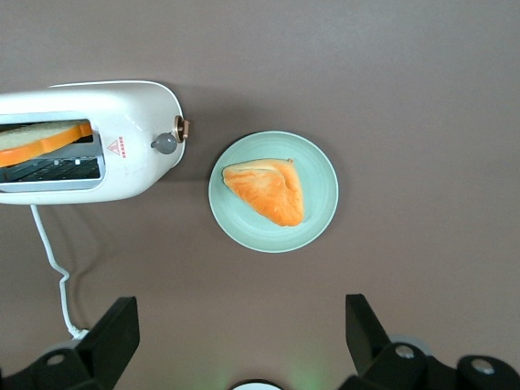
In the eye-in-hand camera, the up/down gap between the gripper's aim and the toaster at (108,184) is 0.007 meters up.
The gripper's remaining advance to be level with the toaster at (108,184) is 0.244 meters.
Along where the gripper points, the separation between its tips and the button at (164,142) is 0.250 meters.
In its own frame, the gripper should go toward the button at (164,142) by 0.107 meters to the left and 0.054 meters up.
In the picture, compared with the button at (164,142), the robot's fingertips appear lower.
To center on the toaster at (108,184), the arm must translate left.
